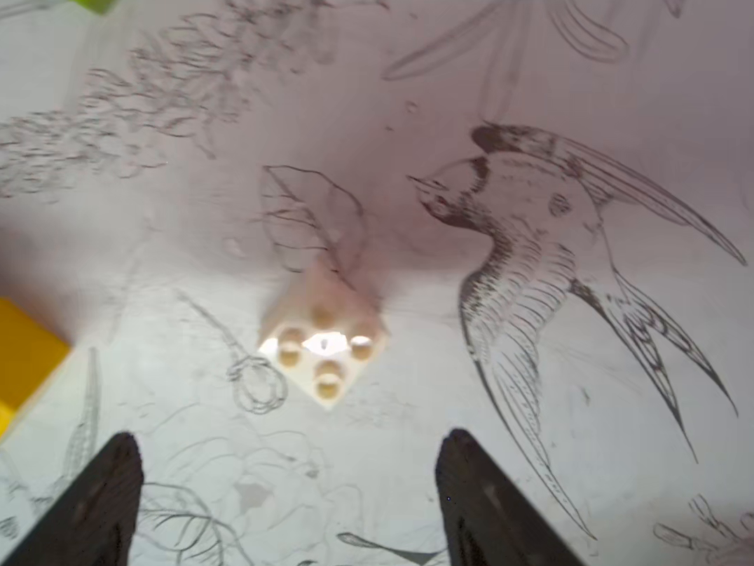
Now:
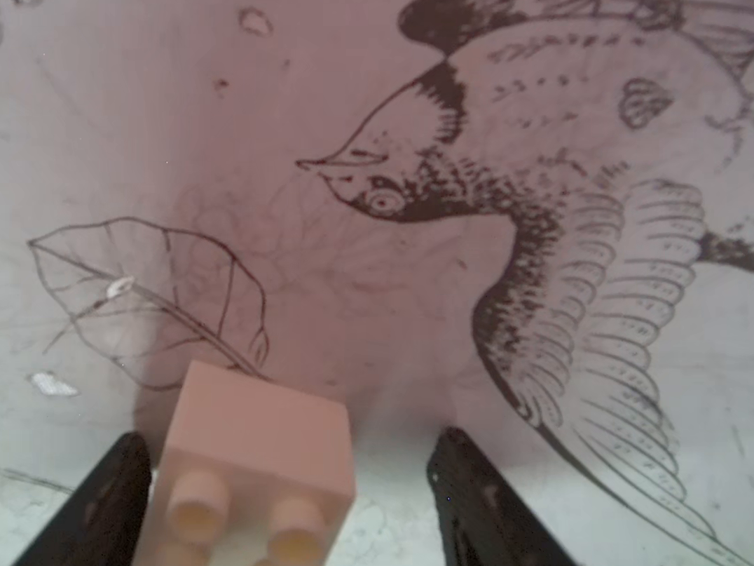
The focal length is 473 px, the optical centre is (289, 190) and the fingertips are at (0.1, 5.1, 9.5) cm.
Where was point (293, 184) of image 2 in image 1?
[401, 185]
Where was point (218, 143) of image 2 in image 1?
[376, 153]
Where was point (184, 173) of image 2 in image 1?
[354, 161]
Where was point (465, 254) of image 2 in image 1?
[467, 249]
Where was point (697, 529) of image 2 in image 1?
[541, 458]
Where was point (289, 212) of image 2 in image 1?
[395, 198]
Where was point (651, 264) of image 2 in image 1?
[548, 285]
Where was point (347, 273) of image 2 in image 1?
[411, 239]
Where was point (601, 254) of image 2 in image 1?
[527, 272]
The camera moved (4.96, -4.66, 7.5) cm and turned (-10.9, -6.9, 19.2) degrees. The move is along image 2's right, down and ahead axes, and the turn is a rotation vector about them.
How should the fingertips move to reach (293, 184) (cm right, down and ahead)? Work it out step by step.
Same point in image 1: (401, 185)
Lens distortion: small
Corrected for the turn = (401, 185) rotated by (10.9, 6.9, -19.2) degrees = (442, 44)
Shift in x = 442 - 293 = 149 px
Pixels from centre = 442 - 289 = 153 px
Depth = (focal length * move right - pixels from centre * move ahead) / shift = (473 * 4.96 - 153 * 7.5) / 149 = (2346.08 - 1147.5) / 149 = 1198.58 / 149 = 8.0 cm
Right of the camera = (x - centre x) * depth / focal length = (293 - 289) * 8.0 / 473 = 0.1 cm
Down from the camera = (y - centre y) * depth / focal length = (184 - 190) * 8.0 / 473 = -0.1 cm
From the fingertips = (right, down, depth) - fingertips = (0.1, -0.1, 8.0) - (0.1, 5.1, 9.5) = (0.0, -5.2, -1.5) cm
Between the fingers? no
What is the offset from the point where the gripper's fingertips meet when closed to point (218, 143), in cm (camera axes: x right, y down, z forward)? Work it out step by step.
Same point in image 1: (376, 153)
Lens distortion: small
Corrected for the turn = (376, 153) rotated by (10.9, 6.9, -19.2) degrees = (406, 20)
Shift in x = 406 - 218 = 188 px
Pixels from centre = 406 - 289 = 117 px
Depth = (focal length * move right - pixels from centre * move ahead) / shift = (473 * 4.96 - 117 * 7.5) / 188 = (2346.08 - 877.5) / 188 = 1468.58 / 188 = 7.8 cm
Right of the camera = (x - centre x) * depth / focal length = (218 - 289) * 7.8 / 473 = -1.2 cm
Down from the camera = (y - centre y) * depth / focal length = (143 - 190) * 7.8 / 473 = -0.8 cm
From the fingertips = (right, down, depth) - fingertips = (-1.2, -0.8, 7.8) - (0.1, 5.1, 9.5) = (-1.3, -5.9, -1.7) cm
Between the fingers? no
